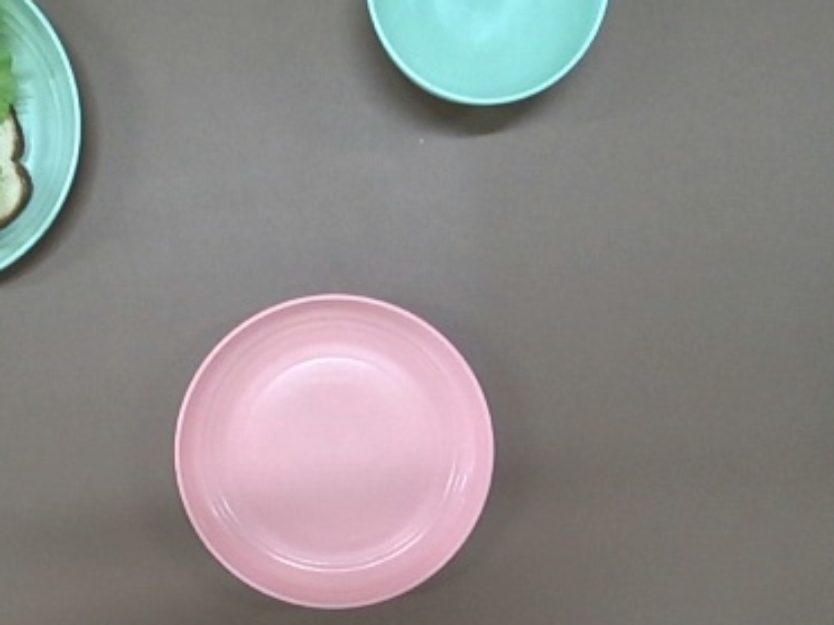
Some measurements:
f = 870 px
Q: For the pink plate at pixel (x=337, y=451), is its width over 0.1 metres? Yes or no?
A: Yes
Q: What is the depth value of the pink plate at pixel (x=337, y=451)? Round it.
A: 0.56 metres
